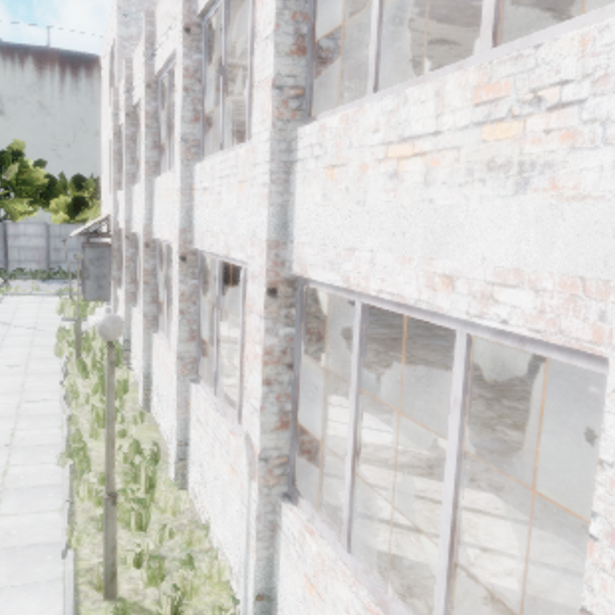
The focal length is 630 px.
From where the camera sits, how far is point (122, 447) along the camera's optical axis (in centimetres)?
1142

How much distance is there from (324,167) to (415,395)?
28.0ft

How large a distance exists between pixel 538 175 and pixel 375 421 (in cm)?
855

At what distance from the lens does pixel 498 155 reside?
3.19 metres

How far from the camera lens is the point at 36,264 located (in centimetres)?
4526

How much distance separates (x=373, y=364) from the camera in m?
15.6

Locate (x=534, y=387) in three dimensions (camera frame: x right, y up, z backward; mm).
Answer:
(4775, -1723, -14148)

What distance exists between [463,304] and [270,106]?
313 centimetres

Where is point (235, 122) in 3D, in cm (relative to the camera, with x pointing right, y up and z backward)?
(-262, 649, -2211)

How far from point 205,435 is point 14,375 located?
33.8ft

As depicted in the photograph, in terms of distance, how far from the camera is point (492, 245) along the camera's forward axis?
324cm

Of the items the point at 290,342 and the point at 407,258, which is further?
the point at 290,342

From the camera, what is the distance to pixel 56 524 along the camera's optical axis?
29.8ft

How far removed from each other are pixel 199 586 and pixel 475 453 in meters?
4.61

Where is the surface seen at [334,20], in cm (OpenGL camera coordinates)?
(21, 260, -583)

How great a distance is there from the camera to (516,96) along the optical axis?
3.07 metres

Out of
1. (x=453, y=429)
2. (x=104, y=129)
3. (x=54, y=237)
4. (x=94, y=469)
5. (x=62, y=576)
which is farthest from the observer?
(x=54, y=237)

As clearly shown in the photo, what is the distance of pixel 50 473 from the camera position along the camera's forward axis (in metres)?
10.9

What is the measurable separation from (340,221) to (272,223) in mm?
1170

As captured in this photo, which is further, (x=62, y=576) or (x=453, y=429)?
(x=62, y=576)

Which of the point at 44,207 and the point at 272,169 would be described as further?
the point at 44,207

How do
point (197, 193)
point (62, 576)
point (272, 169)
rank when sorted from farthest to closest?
1. point (197, 193)
2. point (62, 576)
3. point (272, 169)

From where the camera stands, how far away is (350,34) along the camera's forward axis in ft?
37.9
